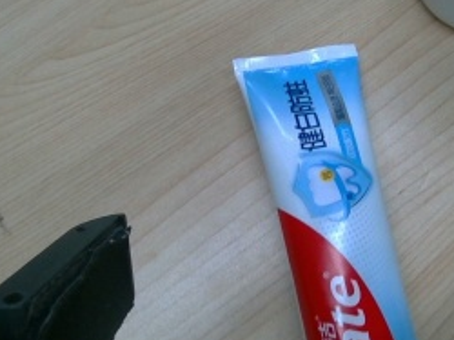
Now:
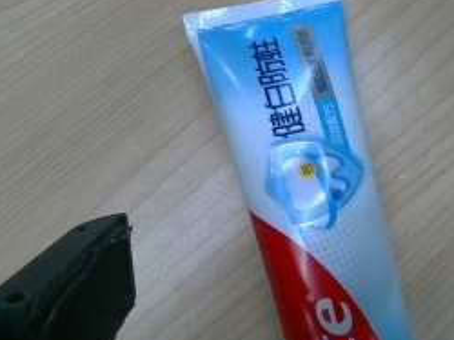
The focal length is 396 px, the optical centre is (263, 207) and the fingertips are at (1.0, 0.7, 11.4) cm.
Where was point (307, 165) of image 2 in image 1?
[327, 172]
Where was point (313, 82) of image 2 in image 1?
[333, 112]
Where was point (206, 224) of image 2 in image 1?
[237, 225]
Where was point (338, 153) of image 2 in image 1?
[352, 165]
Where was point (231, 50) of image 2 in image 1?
[269, 87]
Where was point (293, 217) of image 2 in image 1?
[314, 211]
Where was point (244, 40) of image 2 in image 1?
[279, 81]
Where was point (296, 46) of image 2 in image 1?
[321, 86]
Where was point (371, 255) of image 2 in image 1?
[377, 244]
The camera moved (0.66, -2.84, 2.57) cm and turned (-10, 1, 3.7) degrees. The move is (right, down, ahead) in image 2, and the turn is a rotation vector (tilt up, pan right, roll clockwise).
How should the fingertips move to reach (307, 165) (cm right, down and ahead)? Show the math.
Match in image 1: (327, 172)
Lens distortion: small
Corrected for the turn = (327, 172) rotated by (10, -1, -3.7) degrees = (317, 97)
Disparity in y = 97 - 165 = -68 px
Pixels from centre = 97 - 207 = -110 px
Depth = (focal length * move down - pixels from centre * move ahead) / disparity = (396 * (-2.84) - (-110) * 2.57) / (-68) = (-1124.64 - (-282.7)) / (-68) = -841.94 / (-68) = 12.4 cm
Right of the camera = (x - centre x) * depth / focal length = (307 - 263) * 12.4 / 396 = 1.4 cm
Down from the camera = (y - centre y) * depth / focal length = (165 - 207) * 12.4 / 396 = -1.3 cm
From the fingertips = (right, down, depth) - fingertips = (1.4, -1.3, 12.4) - (1.0, 0.7, 11.4) = (0.4, -2.0, 1.0) cm
Is that point where the fingertips would close? no
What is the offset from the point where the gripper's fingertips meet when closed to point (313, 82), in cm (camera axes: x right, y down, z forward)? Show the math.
Match in image 1: (333, 112)
Lens distortion: small
Corrected for the turn = (333, 112) rotated by (10, -1, -3.7) degrees = (321, 31)
Disparity in y = 31 - 82 = -51 px
Pixels from centre = 31 - 207 = -176 px
Depth = (focal length * move down - pixels from centre * move ahead) / disparity = (396 * (-2.84) - (-176) * 2.57) / (-51) = (-1124.64 - (-452.32)) / (-51) = -672.32 / (-51) = 13.2 cm
Right of the camera = (x - centre x) * depth / focal length = (313 - 263) * 13.2 / 396 = 1.7 cm
Down from the camera = (y - centre y) * depth / focal length = (82 - 207) * 13.2 / 396 = -4.2 cm
From the fingertips = (right, down, depth) - fingertips = (1.7, -4.2, 13.2) - (1.0, 0.7, 11.4) = (0.7, -4.9, 1.8) cm
Is that point where the fingertips would close? no
